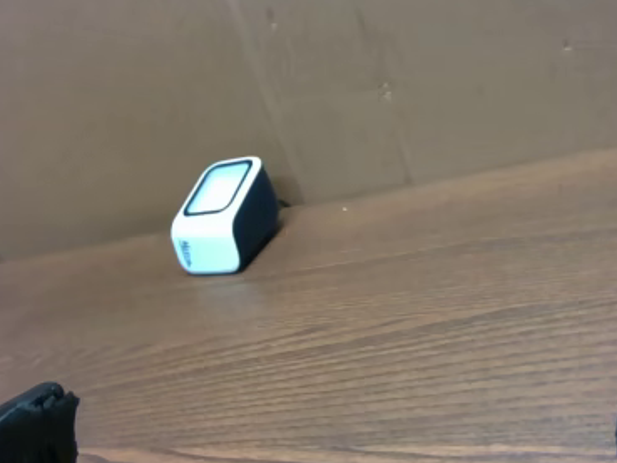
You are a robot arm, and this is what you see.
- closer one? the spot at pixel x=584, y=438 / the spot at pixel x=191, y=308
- The nearer one is the spot at pixel x=584, y=438.
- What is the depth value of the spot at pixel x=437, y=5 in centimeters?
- That's 53.5 cm.
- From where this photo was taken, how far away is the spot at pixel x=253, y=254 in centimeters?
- It's about 62.3 cm away.
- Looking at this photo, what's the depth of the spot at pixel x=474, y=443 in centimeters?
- Its depth is about 29.9 cm.
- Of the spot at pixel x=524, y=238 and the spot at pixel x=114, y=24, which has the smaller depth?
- The nearer one is the spot at pixel x=524, y=238.
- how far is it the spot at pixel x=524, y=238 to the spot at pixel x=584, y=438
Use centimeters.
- That's roughly 21.7 cm.
